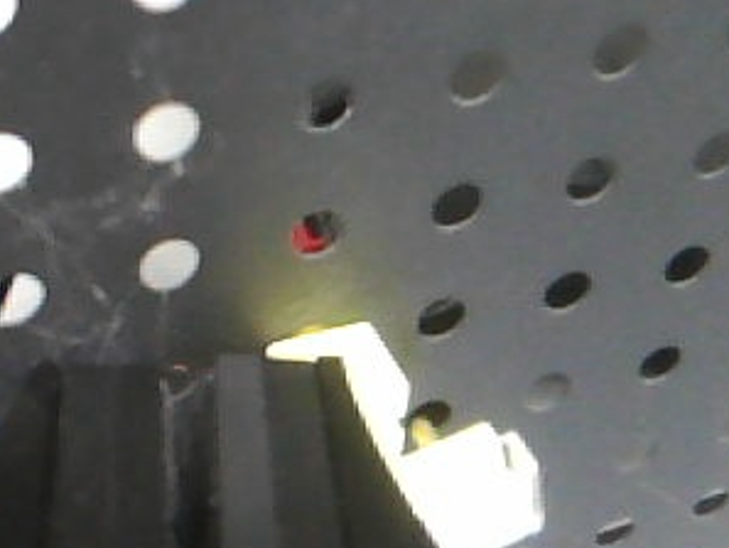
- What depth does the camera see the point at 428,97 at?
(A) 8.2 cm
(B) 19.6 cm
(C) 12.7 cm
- (C)
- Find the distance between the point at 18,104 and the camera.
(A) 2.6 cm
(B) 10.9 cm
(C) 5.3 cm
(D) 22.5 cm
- (B)
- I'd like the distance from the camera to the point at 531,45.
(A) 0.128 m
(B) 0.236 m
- (A)
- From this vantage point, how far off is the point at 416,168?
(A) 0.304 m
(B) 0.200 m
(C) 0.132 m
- (C)
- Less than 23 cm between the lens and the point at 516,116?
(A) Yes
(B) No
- (A)
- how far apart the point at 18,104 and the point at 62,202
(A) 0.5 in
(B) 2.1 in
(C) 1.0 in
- (A)
